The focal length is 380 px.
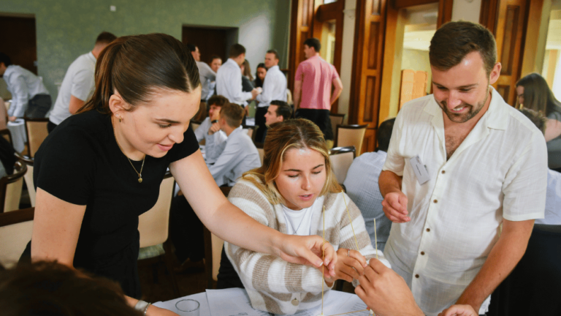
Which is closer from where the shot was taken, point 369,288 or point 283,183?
point 369,288

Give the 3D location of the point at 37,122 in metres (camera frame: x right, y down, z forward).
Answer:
(-2.84, -0.41, 4.47)

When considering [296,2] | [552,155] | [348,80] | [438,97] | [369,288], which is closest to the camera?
[369,288]

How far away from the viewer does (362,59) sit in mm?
6633

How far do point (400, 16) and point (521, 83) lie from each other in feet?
10.9

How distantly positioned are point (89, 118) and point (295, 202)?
889mm

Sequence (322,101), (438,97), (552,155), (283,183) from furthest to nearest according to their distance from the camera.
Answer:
1. (322,101)
2. (552,155)
3. (283,183)
4. (438,97)

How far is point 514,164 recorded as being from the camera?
131cm

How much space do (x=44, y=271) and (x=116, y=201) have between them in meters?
0.68

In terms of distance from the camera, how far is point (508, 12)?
4234 mm

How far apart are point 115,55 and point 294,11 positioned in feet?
27.5

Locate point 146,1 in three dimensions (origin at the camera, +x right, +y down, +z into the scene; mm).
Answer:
(-2963, -3464, 8453)

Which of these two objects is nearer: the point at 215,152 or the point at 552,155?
the point at 552,155

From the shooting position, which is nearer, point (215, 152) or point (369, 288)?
point (369, 288)

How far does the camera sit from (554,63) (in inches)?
158

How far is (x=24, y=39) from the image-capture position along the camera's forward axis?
8688 millimetres

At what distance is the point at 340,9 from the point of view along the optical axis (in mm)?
7395

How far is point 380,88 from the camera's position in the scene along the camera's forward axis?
263 inches

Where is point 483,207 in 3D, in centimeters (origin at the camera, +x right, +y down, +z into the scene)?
(74, 18, 139)

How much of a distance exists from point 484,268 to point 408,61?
807cm

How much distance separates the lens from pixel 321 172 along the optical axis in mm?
1680

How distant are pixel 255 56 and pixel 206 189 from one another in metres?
8.55

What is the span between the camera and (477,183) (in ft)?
4.54
